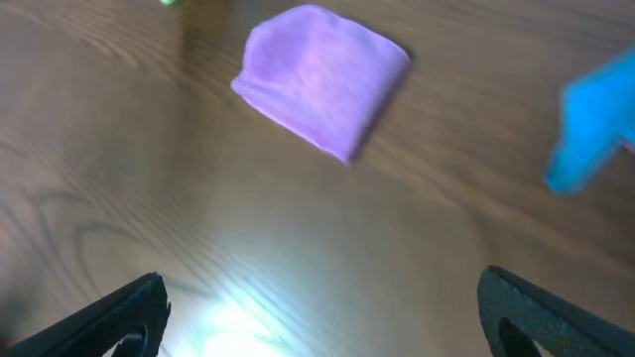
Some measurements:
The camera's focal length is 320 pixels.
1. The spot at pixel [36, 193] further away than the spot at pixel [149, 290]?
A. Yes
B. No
A
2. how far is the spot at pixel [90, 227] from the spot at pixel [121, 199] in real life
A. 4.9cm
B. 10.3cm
A
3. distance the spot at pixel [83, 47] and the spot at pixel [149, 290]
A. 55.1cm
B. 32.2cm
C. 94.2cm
A
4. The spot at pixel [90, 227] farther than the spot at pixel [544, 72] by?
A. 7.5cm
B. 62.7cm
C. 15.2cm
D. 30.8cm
A
